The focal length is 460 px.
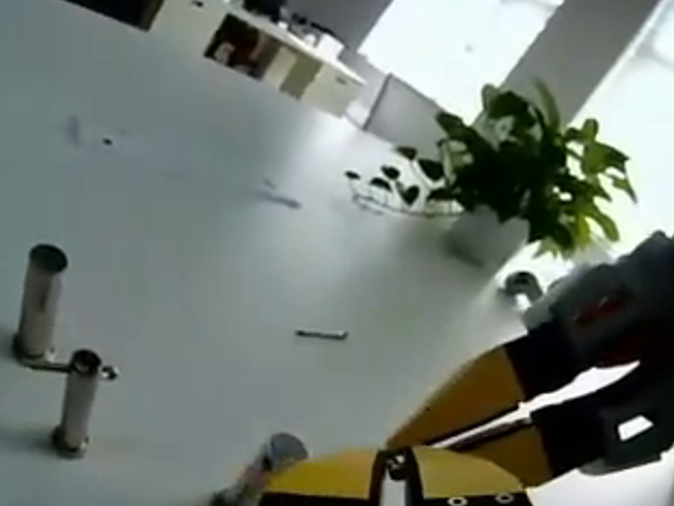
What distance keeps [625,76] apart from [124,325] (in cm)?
294.3

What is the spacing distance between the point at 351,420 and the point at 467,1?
3967 mm

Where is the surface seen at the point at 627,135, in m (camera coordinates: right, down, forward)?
(1.666, -0.687, 2.203)

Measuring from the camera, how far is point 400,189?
72.4cm

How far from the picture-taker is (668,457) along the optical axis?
61.6 centimetres

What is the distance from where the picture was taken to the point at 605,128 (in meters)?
2.308

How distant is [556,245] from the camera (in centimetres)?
77.0

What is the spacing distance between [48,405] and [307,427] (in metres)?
0.165

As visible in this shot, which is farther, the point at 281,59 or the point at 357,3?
the point at 357,3

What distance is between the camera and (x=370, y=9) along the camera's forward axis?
4.271 m

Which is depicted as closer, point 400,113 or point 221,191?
point 221,191

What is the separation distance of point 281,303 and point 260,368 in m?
0.088

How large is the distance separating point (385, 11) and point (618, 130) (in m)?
2.758

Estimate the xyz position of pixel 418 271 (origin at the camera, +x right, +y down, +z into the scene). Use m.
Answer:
(0.115, 0.026, 0.643)

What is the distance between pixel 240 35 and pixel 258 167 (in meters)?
3.803

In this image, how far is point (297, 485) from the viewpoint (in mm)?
89

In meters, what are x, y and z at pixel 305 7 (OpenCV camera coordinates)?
(-0.446, -3.020, 5.091)

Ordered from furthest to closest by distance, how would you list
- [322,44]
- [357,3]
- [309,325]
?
[357,3]
[322,44]
[309,325]

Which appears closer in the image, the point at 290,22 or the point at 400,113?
the point at 400,113

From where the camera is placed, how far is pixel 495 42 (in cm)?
310.3

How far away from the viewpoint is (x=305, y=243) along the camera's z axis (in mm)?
512

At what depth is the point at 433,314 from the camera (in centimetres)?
55.3

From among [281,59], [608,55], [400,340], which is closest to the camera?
[400,340]
